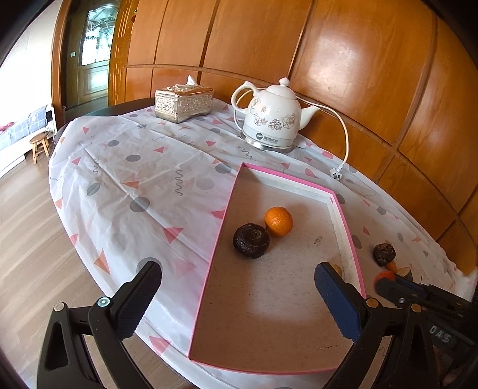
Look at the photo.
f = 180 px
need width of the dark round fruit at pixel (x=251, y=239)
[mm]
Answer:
41mm.
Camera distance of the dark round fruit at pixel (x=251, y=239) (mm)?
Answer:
202mm.
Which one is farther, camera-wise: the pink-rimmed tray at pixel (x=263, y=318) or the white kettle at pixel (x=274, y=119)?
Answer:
The white kettle.
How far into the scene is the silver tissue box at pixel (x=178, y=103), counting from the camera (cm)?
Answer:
43.9cm.
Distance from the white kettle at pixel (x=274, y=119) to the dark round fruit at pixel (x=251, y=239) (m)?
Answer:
0.321m.
